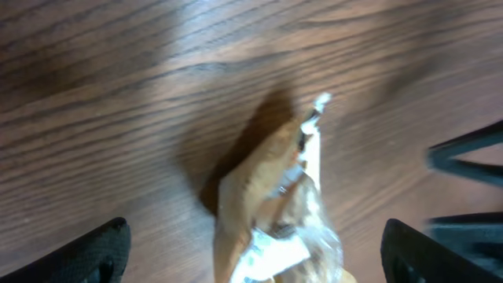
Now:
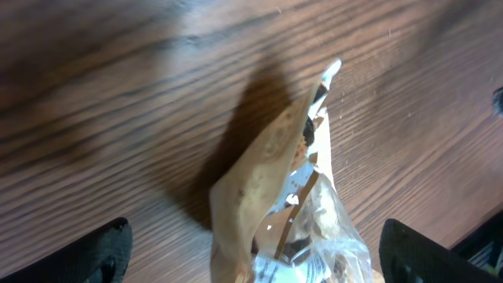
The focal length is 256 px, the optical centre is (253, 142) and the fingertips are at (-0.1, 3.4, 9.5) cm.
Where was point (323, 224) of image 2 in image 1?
[306, 214]
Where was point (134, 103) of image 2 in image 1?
[174, 107]
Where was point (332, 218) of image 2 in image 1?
[314, 209]
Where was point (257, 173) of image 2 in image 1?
[261, 167]
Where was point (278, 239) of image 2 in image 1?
[271, 220]
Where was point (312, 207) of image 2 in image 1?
[299, 199]
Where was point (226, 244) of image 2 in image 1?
[230, 222]
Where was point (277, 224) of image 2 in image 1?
[272, 208]
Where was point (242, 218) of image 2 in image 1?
[247, 200]
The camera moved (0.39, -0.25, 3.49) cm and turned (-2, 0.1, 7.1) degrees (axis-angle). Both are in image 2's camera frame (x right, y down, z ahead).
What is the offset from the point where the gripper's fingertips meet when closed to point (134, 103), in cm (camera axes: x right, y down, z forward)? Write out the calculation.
Match in image 1: (174, 107)
Lens distortion: small
Without the rotation = (174, 107) rotated by (2, -0.1, -7.1) degrees = (169, 108)
Disparity in x = 169 - 134 = 35 px
Pixels from centre = 169 - 253 = -84 px
Depth = (focal length * move right - pixels from centre * move ahead) / disparity = (256 * 0.39 - (-84) * 3.49) / 35 = (99.84 - (-293.16)) / 35 = 393 / 35 = 11.2 cm
Right of the camera = (x - centre x) * depth / focal length = (134 - 253) * 11.2 / 256 = -5.2 cm
Down from the camera = (y - centre y) * depth / focal length = (103 - 142) * 11.2 / 256 = -1.7 cm
Offset = (right, down, depth) - fingertips = (-5.2, -1.7, 11.2) - (-0.1, 3.4, 9.5) = (-5.1, -5.1, 1.7) cm
Between the fingers? no
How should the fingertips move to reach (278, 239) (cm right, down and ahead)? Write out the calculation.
Match in image 1: (271, 220)
Lens distortion: small
Without the rotation = (271, 220) rotated by (2, -0.1, -7.1) degrees = (279, 208)
Disparity in y = 208 - 239 = -31 px
Pixels from centre = 208 - 142 = 66 px
Depth = (focal length * move down - pixels from centre * move ahead) / disparity = (256 * (-0.25) - 66 * 3.49) / (-31) = (-64 - 230.34) / (-31) = -294.34 / (-31) = 9.5 cm
Right of the camera = (x - centre x) * depth / focal length = (278 - 253) * 9.5 / 256 = 0.9 cm
Down from the camera = (y - centre y) * depth / focal length = (239 - 142) * 9.5 / 256 = 3.6 cm
Offset = (right, down, depth) - fingertips = (0.9, 3.6, 9.5) - (-0.1, 3.4, 9.5) = (1.0, 0.2, 0.0) cm
Between the fingers? yes
